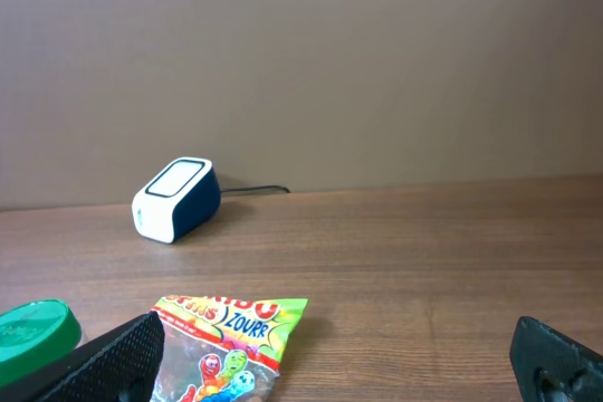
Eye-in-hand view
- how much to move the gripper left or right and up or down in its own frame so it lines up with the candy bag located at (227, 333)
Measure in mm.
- Left 92 millimeters, down 154 millimeters.
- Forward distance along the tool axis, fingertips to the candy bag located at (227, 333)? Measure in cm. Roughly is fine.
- About 15 centimeters.
